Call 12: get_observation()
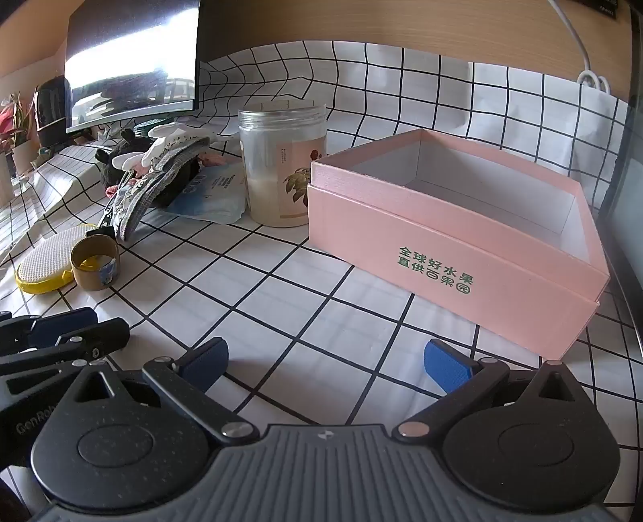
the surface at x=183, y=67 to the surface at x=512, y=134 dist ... 0.435 m.
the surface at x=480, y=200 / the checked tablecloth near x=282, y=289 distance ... 0.230 m.
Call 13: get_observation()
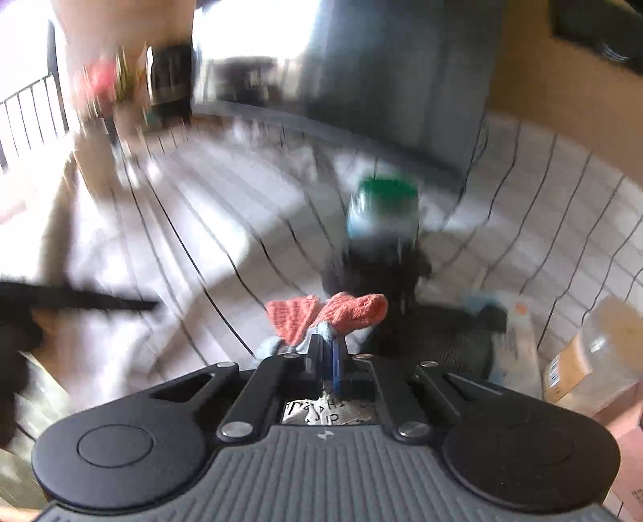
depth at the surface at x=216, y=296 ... 0.269 m.
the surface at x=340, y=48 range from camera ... 0.299 m.
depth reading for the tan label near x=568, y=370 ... 0.159 m.
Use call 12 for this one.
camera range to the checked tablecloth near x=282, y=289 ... 0.178 m.
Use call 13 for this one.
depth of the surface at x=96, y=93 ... 0.641 m.
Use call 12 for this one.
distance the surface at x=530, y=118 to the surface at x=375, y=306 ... 0.295 m.
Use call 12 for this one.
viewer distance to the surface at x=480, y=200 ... 0.275 m.
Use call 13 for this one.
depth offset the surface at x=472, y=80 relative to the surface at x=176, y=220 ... -0.144 m.
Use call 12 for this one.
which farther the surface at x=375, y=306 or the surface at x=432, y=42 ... The surface at x=432, y=42.
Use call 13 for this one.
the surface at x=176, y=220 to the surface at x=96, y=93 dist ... 0.811 m.
